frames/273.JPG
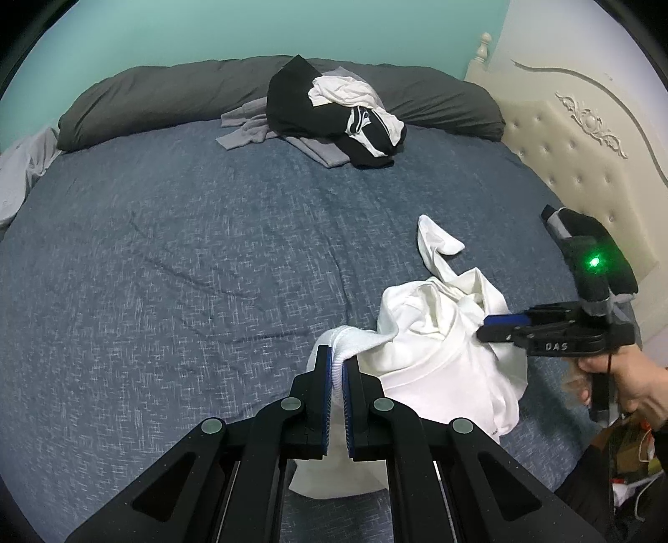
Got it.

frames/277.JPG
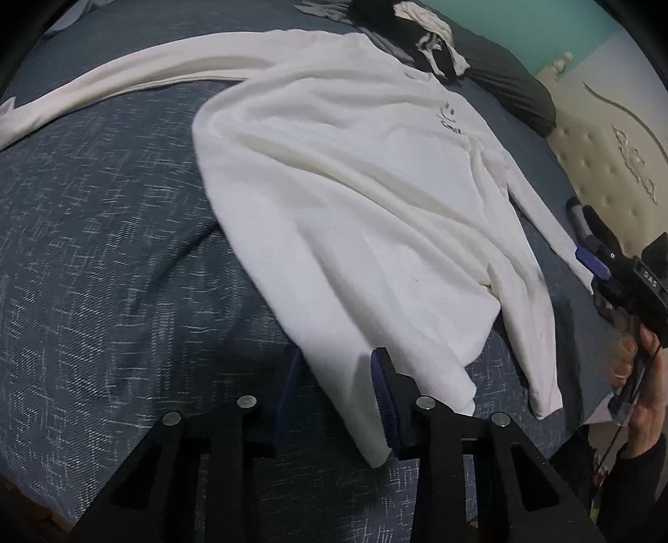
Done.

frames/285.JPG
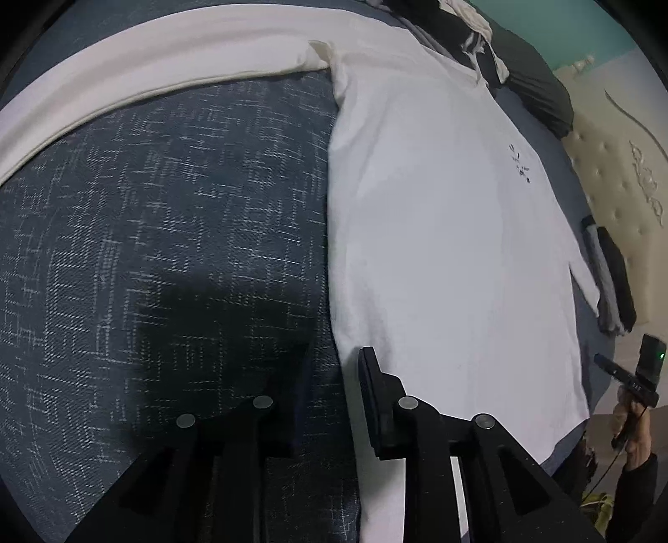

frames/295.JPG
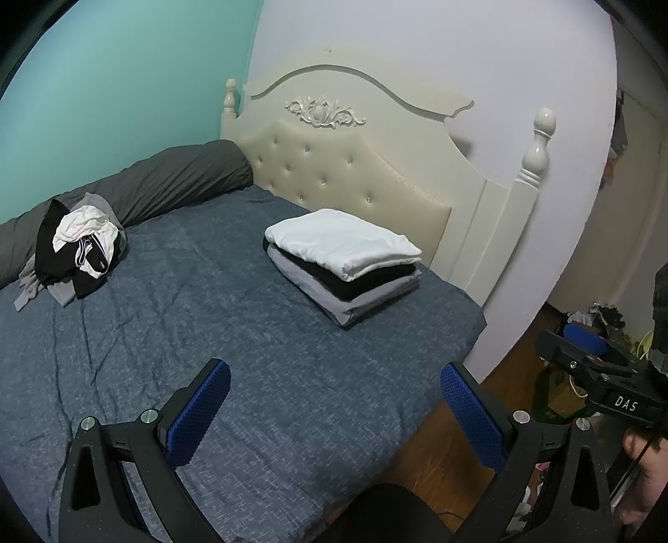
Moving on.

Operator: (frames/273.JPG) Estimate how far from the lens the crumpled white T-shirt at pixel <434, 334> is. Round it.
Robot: 22 centimetres or so.
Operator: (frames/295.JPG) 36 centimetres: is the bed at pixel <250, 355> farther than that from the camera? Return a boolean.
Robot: True
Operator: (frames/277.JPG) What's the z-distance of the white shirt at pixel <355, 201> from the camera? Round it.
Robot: 17 centimetres.
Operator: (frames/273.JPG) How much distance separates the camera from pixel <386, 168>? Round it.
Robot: Maybe 58 centimetres.
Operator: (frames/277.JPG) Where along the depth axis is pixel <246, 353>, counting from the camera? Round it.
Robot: About 12 centimetres.
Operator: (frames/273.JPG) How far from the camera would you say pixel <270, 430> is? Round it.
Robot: It's 7 centimetres away.
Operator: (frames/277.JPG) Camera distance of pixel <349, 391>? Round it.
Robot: Pixel <349, 391> sits about 13 centimetres away.
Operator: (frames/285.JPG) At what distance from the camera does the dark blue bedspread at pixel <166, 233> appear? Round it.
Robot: Somewhere near 9 centimetres.
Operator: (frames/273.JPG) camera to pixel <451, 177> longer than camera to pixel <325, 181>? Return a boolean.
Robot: True
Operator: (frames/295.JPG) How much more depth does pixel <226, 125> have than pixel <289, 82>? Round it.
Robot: Something like 30 centimetres.
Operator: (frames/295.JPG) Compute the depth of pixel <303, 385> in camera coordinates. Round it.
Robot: Looks like 45 centimetres.
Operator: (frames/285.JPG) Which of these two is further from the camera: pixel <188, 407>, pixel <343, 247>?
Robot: Farther: pixel <343, 247>
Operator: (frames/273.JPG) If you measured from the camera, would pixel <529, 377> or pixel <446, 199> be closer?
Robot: The nearer one is pixel <529, 377>.
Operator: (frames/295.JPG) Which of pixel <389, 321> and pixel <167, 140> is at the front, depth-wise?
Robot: That's pixel <389, 321>.
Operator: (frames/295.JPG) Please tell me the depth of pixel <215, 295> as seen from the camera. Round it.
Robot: Close to 59 centimetres.
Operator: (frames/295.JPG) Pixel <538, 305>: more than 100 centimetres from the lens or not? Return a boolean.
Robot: False
